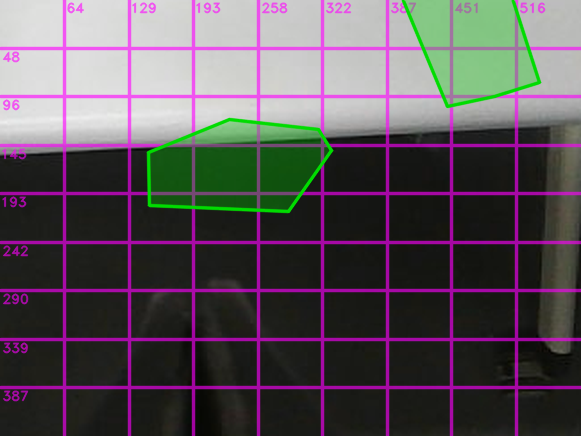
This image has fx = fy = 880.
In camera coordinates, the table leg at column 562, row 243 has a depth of 0.94 m.
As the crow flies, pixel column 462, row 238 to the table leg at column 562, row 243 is 0.25 m.
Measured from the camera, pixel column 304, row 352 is 1.13 m away.
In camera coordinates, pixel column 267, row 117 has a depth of 0.40 m.
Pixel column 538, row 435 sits 1.11 m from the camera.
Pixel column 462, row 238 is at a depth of 1.19 m.
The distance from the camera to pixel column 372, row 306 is 1.15 m.
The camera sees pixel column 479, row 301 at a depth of 1.16 m.
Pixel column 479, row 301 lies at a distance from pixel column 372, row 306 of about 0.13 m.
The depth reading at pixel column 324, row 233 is 1.18 m.
